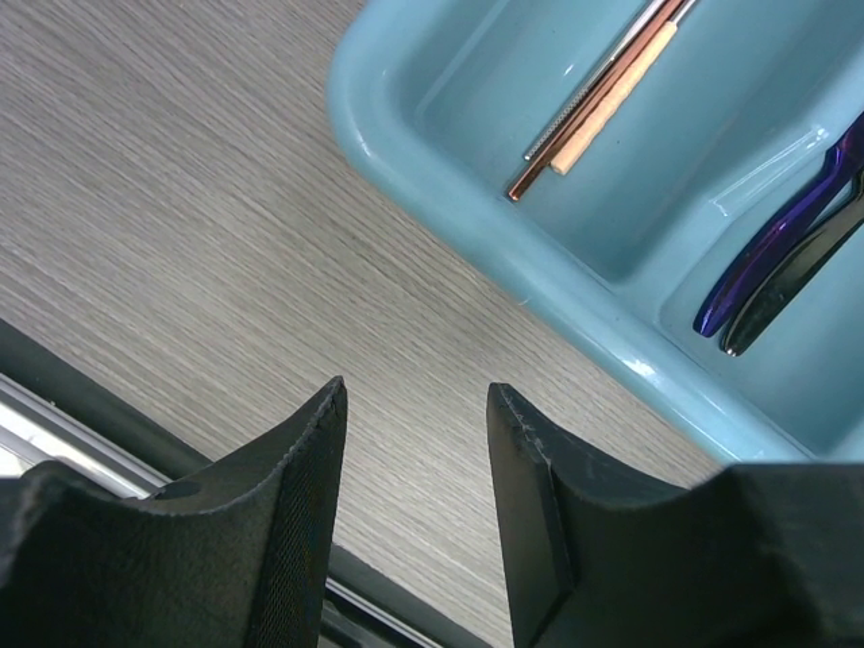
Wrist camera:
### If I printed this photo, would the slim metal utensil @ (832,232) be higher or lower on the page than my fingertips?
Higher

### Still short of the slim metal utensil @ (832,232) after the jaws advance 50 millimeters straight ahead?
Yep

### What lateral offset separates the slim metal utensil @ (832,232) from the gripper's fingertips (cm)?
right: 19.3

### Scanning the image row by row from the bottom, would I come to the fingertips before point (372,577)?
Nope

